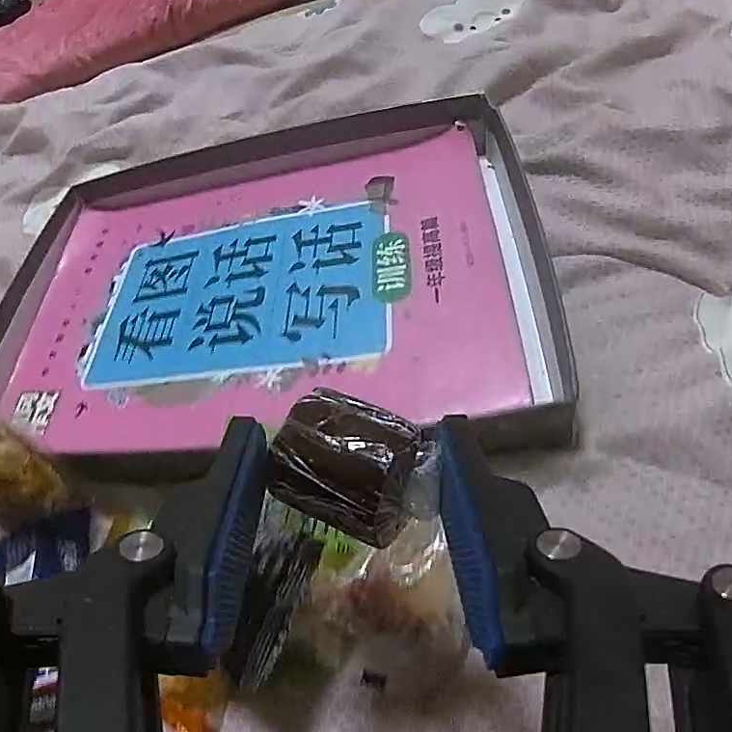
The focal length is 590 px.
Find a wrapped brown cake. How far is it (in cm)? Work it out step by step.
Position in the image: (345, 465)
Endpoints: (280, 429), (409, 494)
Span in pixels = sqrt((409 - 280)**2 + (494 - 429)**2) = 144 px
Real span ~ 2.9 cm
Depth = focal length * real span / span in pixels = 590 * 2.9 / 144 = 11.9 cm
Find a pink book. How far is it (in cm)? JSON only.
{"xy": [283, 301], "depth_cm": 29.8}
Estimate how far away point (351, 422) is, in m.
0.12
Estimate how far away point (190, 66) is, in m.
0.53
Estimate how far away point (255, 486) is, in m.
0.10
